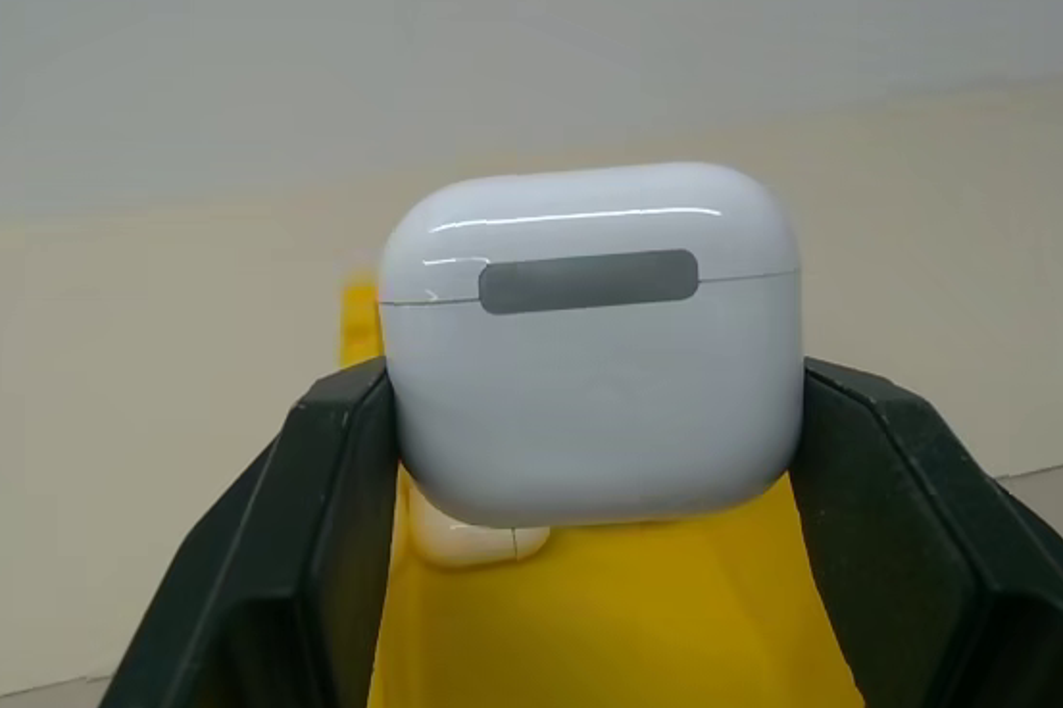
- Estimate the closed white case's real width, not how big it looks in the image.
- Around 47 mm.
